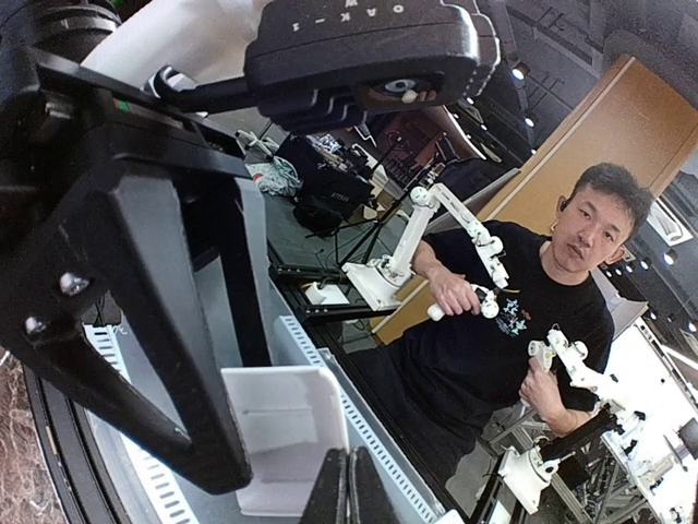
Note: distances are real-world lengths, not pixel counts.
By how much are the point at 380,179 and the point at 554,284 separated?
399.8cm

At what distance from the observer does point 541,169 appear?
1852mm

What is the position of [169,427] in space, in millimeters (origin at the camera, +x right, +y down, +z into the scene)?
(-43, 42, 82)

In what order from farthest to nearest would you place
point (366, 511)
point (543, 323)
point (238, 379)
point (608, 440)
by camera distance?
point (608, 440), point (543, 323), point (238, 379), point (366, 511)

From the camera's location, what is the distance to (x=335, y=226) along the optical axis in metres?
3.476

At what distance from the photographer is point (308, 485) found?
0.094 meters

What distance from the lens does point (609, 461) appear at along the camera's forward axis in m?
2.285

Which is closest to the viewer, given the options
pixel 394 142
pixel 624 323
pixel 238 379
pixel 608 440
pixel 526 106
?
pixel 238 379

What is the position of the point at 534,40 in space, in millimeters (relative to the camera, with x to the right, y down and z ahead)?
(1982, -2259, 2983)

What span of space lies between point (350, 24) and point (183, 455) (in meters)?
0.102

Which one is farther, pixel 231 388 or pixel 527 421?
pixel 527 421

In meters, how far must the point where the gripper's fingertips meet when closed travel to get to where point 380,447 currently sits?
0.566

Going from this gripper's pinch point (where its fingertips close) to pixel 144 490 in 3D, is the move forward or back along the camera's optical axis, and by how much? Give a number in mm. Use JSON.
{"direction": "forward", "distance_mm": 197}

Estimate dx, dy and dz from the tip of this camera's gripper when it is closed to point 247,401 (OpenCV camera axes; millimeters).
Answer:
(-28, -17, 3)

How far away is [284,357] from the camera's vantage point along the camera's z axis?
1.986 ft

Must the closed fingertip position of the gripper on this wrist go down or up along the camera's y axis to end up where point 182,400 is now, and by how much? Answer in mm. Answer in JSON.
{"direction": "up", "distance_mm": 25}

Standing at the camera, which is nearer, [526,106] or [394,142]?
[526,106]

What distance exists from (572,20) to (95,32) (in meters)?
3.656

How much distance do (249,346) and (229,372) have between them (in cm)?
1.8

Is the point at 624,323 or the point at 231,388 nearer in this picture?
the point at 231,388

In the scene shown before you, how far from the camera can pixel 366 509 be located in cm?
6.3

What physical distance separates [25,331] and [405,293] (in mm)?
1035

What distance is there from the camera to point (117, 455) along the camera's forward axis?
297 mm

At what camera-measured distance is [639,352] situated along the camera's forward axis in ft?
7.964

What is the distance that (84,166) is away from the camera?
6.1 centimetres

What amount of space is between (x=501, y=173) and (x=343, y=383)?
2249 mm

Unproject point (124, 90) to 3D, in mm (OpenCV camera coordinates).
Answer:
(-51, -41, 72)
